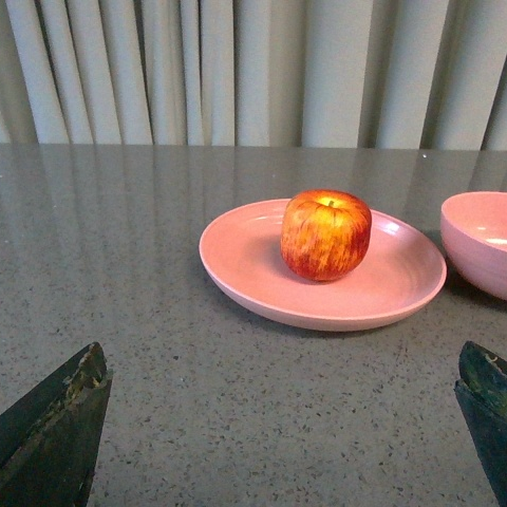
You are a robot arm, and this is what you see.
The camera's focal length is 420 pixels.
Operator: Would moving the gripper ahead by 10 cm leave its fingertips short of the apple? (yes/no)
Robot: yes
Operator: If we drive the gripper forward 10 cm, do the fingertips go past the point where they'd be even with the plate at (386, 290)? (yes/no)
Robot: no
Operator: What's the sideways direction that gets the gripper in line with the plate at (386, 290)?
Robot: right
Operator: Is the gripper positioned right of where the apple is? (yes/no)
Robot: no
